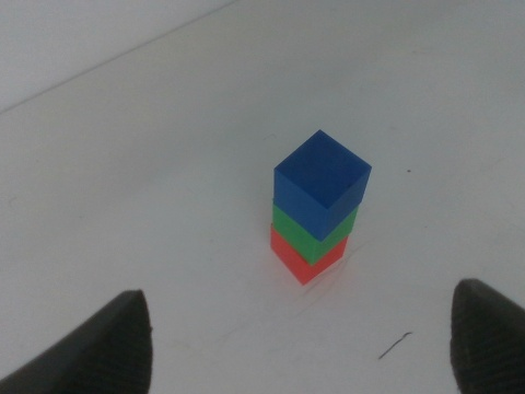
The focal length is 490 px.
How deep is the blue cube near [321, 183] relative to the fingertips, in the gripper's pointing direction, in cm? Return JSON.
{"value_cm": 22}
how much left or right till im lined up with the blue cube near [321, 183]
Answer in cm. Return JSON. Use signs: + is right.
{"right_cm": 2}
